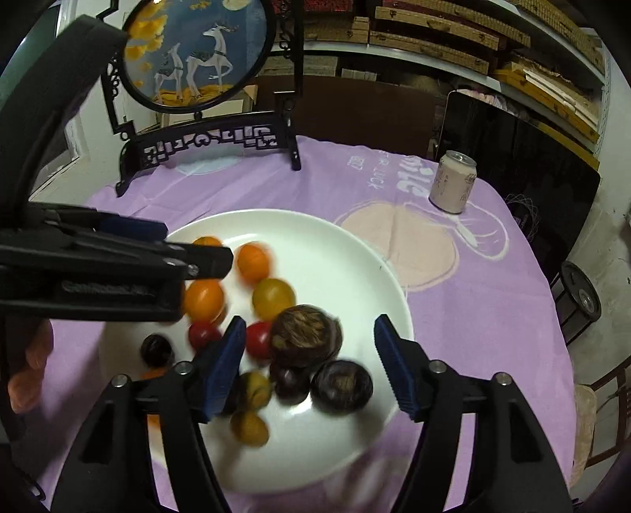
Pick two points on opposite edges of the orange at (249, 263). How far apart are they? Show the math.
True size: about 2.9 cm
Edges: (239, 270), (268, 253)
Apparent size = sqrt((268 - 239)^2 + (270 - 253)^2) = 34 px
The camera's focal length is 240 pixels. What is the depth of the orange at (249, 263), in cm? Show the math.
Depth = focal length * true size / apparent size = 240 * 2.9 / 34 = 20.5 cm
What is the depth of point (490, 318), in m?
0.197
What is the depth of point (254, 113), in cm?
39.6
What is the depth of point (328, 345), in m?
0.146
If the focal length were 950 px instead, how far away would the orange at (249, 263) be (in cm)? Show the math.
Depth = focal length * true size / apparent size = 950 * 2.9 / 34 = 81.0 cm
